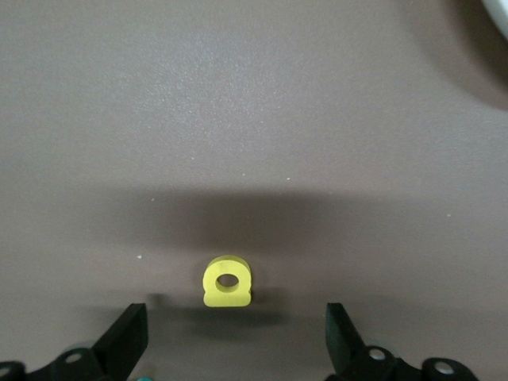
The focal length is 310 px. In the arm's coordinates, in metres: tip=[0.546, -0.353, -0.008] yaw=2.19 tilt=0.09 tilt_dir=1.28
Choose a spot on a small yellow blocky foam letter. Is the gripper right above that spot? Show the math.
Small yellow blocky foam letter: pixel (219, 295)
Where the gripper would land: (237, 308)
Offset right in the image ≈ -0.009 m
Offset up in the image ≈ 0.011 m
Image right, in the arm's axes = (cos(yaw), sin(yaw)) = (cos(2.19), sin(2.19)) = (-0.580, 0.814)
Image up, in the arm's axes = (-sin(yaw), cos(yaw)) = (-0.814, -0.580)
Move = offset right × image right + offset up × image up = -0.009 × (-0.580, 0.814) + 0.011 × (-0.814, -0.580) = (-0.004, -0.014) m
New position = tip + move = (0.546, -0.353) + (-0.004, -0.014) = (0.542, -0.367) m
Distance to move = √((-0.004)² + (-0.014)²) = 0.015 m
Lined up (within 0.02 m)? 0.015 < 0.02, so yes
